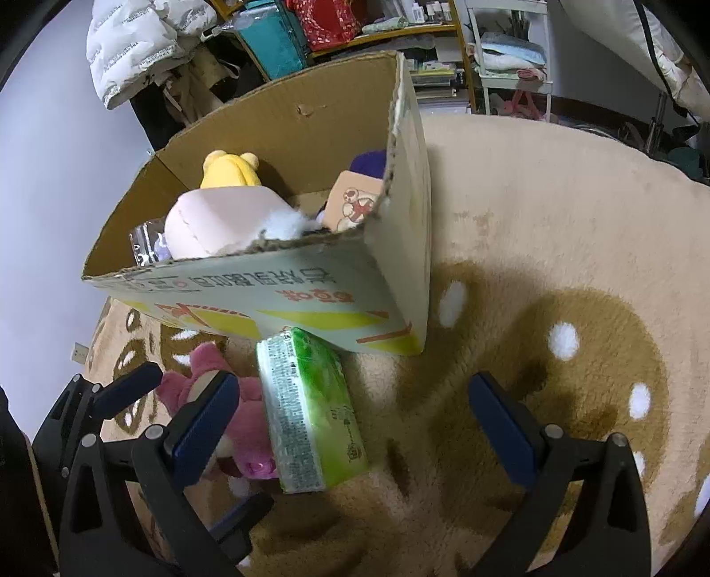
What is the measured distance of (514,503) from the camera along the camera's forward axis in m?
0.091

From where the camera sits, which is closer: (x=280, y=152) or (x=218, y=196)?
(x=218, y=196)

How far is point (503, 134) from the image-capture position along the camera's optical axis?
20.2cm

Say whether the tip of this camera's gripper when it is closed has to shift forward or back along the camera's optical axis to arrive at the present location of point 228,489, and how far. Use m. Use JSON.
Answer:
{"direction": "forward", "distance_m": 0.019}

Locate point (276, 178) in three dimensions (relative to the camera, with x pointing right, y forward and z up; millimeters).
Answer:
(-68, 220, 102)

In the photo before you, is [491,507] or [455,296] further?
[455,296]

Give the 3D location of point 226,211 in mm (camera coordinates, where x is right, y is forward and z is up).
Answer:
(-62, 118, 40)

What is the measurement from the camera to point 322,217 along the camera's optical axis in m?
0.131

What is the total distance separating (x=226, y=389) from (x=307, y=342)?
0.044m

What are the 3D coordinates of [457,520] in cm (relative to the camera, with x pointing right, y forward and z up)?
(5.4, 9.9, -11.8)

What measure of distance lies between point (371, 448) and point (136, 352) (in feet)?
0.949

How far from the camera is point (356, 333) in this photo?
11.9 cm

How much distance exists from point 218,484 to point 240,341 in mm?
117

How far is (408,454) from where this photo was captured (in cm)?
12.6

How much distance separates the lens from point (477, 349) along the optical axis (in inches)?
5.38

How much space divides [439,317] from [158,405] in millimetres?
268

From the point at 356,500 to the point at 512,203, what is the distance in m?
0.218

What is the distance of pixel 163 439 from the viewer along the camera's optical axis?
0.061 m

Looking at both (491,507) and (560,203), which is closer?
(491,507)

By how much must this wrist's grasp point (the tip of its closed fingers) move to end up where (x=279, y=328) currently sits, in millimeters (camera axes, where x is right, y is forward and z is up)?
(-38, 4, 20)

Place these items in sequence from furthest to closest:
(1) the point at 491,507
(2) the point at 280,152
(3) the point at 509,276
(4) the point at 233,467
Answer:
(2) the point at 280,152 → (3) the point at 509,276 → (4) the point at 233,467 → (1) the point at 491,507

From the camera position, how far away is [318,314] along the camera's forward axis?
0.101 meters

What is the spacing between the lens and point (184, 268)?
78 mm

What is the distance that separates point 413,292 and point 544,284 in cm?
9.7

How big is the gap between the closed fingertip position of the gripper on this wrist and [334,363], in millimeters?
20

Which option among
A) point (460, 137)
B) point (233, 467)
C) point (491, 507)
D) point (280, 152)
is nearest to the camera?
point (491, 507)

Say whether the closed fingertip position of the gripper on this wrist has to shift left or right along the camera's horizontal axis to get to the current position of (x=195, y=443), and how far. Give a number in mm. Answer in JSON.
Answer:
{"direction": "left", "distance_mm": 53}
